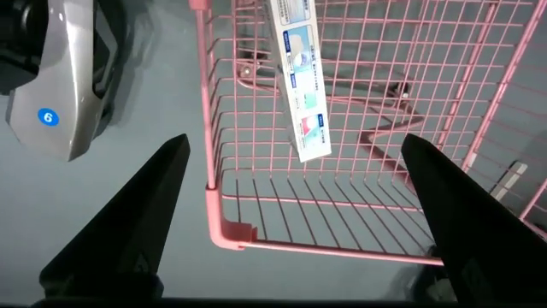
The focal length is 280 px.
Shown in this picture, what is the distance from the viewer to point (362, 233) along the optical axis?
1154 mm

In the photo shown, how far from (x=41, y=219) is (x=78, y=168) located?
375 mm

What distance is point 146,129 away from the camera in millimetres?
1046

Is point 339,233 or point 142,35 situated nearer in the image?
point 142,35

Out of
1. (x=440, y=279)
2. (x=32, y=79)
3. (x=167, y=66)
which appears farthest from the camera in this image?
(x=440, y=279)

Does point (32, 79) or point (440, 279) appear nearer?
point (32, 79)

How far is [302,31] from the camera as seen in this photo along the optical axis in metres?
0.263

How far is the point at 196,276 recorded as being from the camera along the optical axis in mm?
1410

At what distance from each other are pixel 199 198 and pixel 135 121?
0.390 metres

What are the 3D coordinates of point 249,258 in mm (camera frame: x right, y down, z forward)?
(-107, 476, 1336)

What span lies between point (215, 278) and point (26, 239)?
918 millimetres

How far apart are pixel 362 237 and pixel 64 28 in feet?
3.908

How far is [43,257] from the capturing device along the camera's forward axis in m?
1.387

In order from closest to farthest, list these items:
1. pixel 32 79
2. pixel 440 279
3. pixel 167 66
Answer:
pixel 32 79 < pixel 167 66 < pixel 440 279

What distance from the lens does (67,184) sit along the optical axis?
1.171 metres

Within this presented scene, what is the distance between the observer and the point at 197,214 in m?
1.222

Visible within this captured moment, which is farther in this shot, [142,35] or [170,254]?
[170,254]

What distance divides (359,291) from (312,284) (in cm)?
24.3

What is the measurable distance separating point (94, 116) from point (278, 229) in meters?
0.794

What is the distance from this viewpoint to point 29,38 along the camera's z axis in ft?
2.275

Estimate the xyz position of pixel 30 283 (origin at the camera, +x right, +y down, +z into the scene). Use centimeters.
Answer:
(-126.3, 64.7, 147.2)

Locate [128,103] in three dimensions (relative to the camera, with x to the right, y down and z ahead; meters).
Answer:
(-0.516, -0.200, 1.003)

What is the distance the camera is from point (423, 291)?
4.265ft
